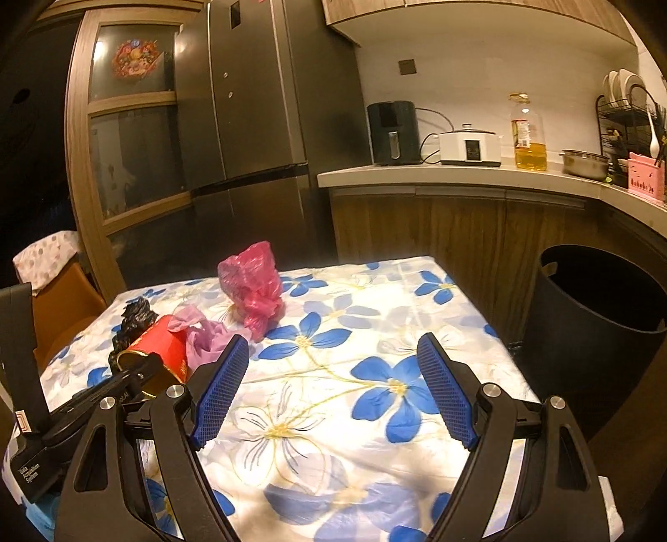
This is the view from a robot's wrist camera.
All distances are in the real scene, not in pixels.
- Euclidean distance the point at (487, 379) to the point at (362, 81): 1466 millimeters
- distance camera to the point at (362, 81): 1109 millimeters
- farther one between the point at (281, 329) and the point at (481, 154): the point at (481, 154)
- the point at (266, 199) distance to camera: 888 millimeters
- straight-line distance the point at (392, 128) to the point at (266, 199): 613 millimeters
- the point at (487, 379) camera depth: 201 millimeters
